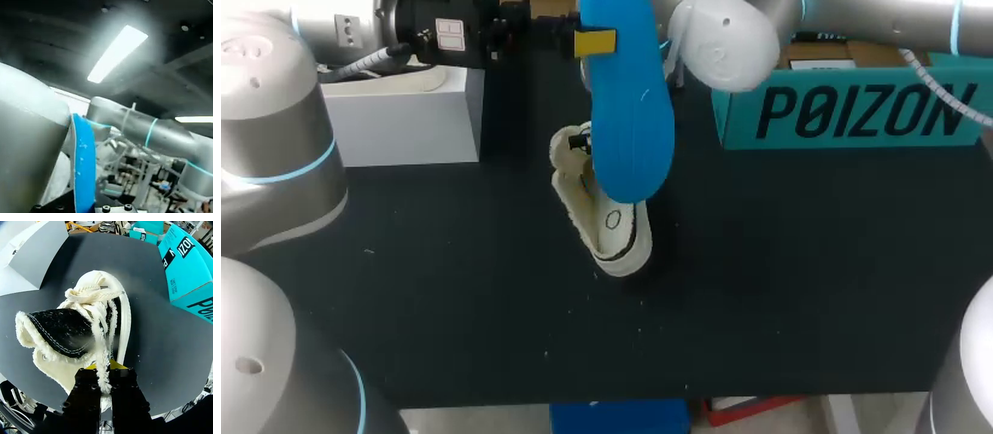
Question: How far does the camera sit from the spot at pixel <137, 63>? Report lengths in feet. Tell me briefly.
Answer: Its depth is about 10.2 ft.

Question: Compute the depth of the spot at pixel <43, 56> in camera coordinates. Report lengths in feet. Tell me briefly.
Answer: Depth: 12.9 ft.

Question: Is the spot at pixel <116, 10> in front of the spot at pixel <0, 32>, as seen from the camera? Reply YES or NO.
Answer: YES.

Question: closest to cam between the spot at pixel <62, 80> and the spot at pixel <140, 57>? Tell me briefly.
Answer: The spot at pixel <140, 57>, by the look of it.

